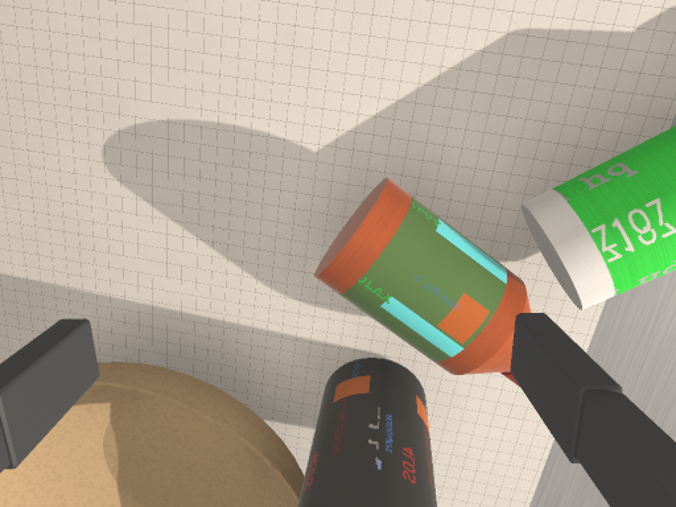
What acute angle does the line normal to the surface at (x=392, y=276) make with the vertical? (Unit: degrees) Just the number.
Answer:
4
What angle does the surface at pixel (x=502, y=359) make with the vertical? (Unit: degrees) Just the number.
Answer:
54
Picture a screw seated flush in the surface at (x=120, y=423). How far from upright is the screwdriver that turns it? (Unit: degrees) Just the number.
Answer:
0
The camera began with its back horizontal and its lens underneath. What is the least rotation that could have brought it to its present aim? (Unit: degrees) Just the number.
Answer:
21
